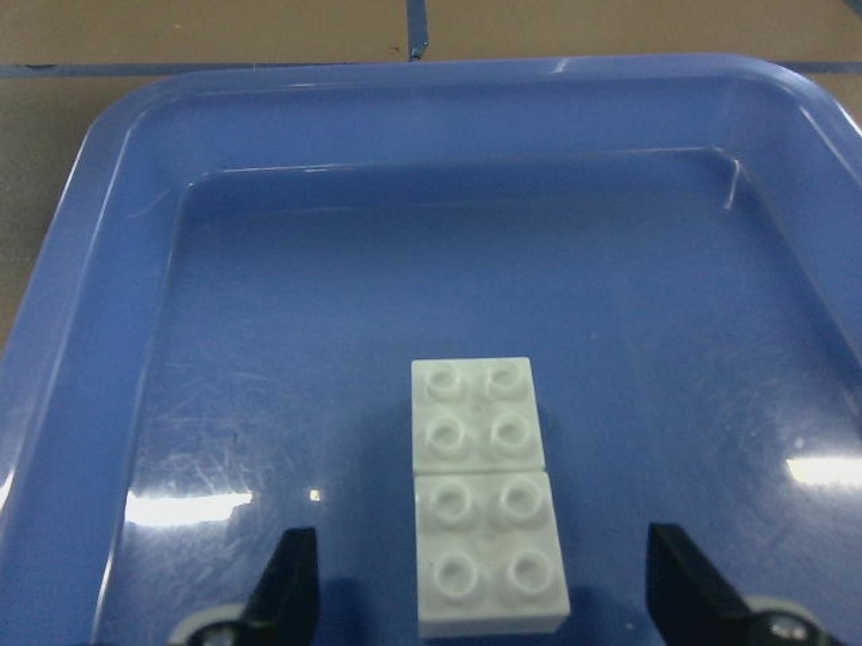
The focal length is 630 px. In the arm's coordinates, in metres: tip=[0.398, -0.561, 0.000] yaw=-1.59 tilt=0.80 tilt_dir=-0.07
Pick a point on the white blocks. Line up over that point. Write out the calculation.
White blocks: at (485, 491)
Spot straight below the gripper: (479, 548)
Error right in the picture: about 0.000 m
Error up in the picture: about 0.006 m
Picture right, in the arm's axes = (cos(yaw), sin(yaw)) = (cos(-1.59), sin(-1.59)) = (-0.019, -1.000)
Picture up, in the arm's axes = (-sin(yaw), cos(yaw)) = (1.000, -0.019)
Move = error right * picture right + error up * picture up = 0.000 * (-0.019, -1.000) + 0.006 * (1.000, -0.019) = (0.006, 0.000) m
Goal = tip + move = (0.398, -0.561) + (0.006, 0.000) = (0.404, -0.561) m
Distance to move = sqrt(0.006^2 + 0.000^2) = 0.006 m
Lined up before moving (within 0.02 m)? 0.006 < 0.02, so yes
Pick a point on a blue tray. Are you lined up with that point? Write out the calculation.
Blue tray: at (121, 269)
Spot straight below the gripper: (479, 548)
Error right in the picture: about -0.106 m
Error up in the picture: about 0.077 m
Picture right, in the arm's axes = (cos(yaw), sin(yaw)) = (cos(-1.59), sin(-1.59)) = (-0.019, -1.000)
Picture up, in the arm's axes = (-sin(yaw), cos(yaw)) = (1.000, -0.019)
Move = error right * picture right + error up * picture up = -0.106 * (-0.019, -1.000) + 0.077 * (1.000, -0.019) = (0.079, 0.105) m
Goal = tip + move = (0.398, -0.561) + (0.079, 0.105) = (0.477, -0.456) m
Distance to move = sqrt(0.079^2 + 0.105^2) = 0.131 m
Lined up (within 0.02 m)? 0.131 >= 0.02, so no
